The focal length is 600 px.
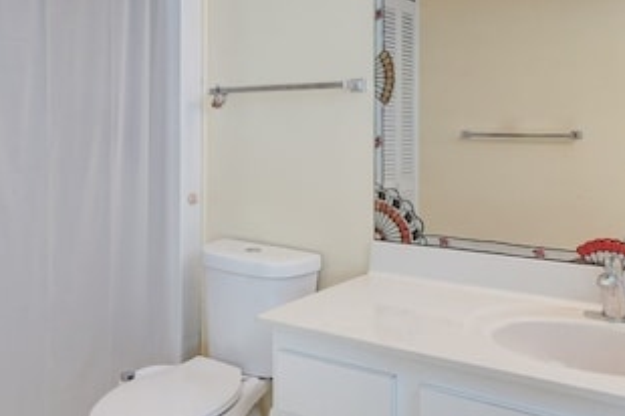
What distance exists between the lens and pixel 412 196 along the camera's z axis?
1.88 meters

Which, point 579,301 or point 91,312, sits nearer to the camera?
point 579,301

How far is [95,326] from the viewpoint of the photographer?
2.18m

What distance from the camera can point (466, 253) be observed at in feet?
5.83

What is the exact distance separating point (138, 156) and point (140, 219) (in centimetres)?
23

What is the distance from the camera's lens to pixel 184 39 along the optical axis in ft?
7.51

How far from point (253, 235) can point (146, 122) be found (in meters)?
0.57

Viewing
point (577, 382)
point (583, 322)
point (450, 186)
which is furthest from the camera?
point (450, 186)

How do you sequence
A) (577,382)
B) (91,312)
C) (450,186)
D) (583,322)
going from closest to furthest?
(577,382), (583,322), (450,186), (91,312)

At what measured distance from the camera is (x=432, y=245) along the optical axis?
1846 millimetres

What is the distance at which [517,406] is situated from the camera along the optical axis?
3.99 ft

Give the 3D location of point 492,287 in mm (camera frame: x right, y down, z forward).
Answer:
(522, 222, 1730)

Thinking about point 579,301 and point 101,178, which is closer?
point 579,301

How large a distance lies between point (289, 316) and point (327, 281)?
55 cm

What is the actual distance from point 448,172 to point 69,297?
4.32 ft

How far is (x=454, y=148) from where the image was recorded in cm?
181

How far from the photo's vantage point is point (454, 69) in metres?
1.76

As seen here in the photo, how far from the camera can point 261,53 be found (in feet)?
7.21

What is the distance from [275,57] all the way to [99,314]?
1085 millimetres

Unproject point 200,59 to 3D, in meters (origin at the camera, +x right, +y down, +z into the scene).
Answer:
(-0.44, -0.60, 2.36)

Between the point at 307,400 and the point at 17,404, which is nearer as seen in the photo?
the point at 307,400

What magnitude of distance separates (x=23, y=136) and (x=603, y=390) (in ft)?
5.70

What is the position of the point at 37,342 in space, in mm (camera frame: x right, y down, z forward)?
(-870, 413, 2040)
